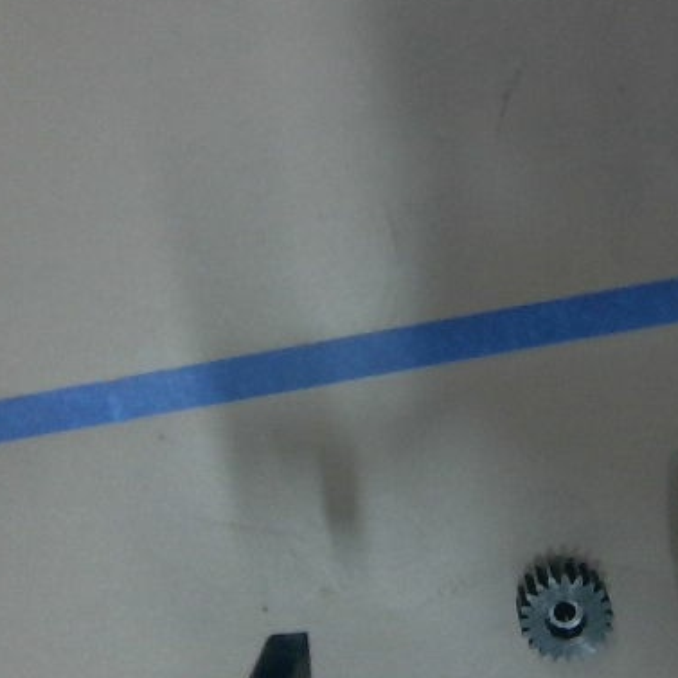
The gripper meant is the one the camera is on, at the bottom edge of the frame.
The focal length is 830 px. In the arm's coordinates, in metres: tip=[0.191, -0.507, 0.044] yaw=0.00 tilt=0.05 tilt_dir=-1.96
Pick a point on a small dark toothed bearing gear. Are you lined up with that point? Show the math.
Small dark toothed bearing gear: pixel (562, 596)
Spot straight below the gripper: (500, 577)
Gap right in the image ≈ 0.014 m
Gap up in the image ≈ -0.004 m
Image right, in the arm's axes = (cos(yaw), sin(yaw)) = (cos(0.00), sin(0.00)) = (1.000, 0.000)
Image up, in the arm's axes = (-sin(yaw), cos(yaw)) = (0.000, 1.000)
Move = gap right × image right + gap up × image up = 0.014 × (1.000, 0.000) + (-0.004) × (0.000, 1.000) = (0.014, -0.004) m
Goal = tip + move = (0.191, -0.507) + (0.014, -0.004) = (0.205, -0.511) m
Distance to move = √(0.014² + (-0.004)²) = 0.015 m
Lined up (within 0.02 m)? 0.015 < 0.02, so yes
